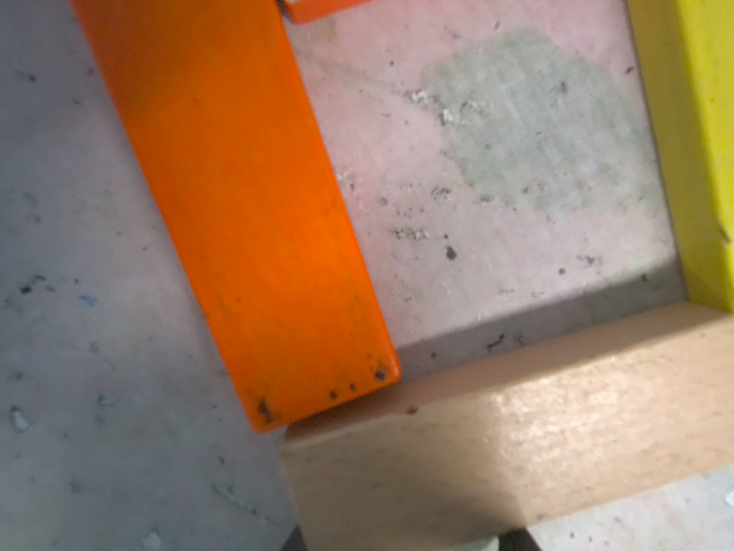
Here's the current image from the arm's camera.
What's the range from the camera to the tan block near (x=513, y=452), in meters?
0.078m
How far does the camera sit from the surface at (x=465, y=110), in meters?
0.081m
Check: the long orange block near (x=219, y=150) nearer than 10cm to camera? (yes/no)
Yes
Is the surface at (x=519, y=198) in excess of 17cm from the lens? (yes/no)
No
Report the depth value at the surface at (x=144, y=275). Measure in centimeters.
8.7cm
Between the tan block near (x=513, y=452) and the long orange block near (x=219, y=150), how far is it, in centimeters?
7.1cm
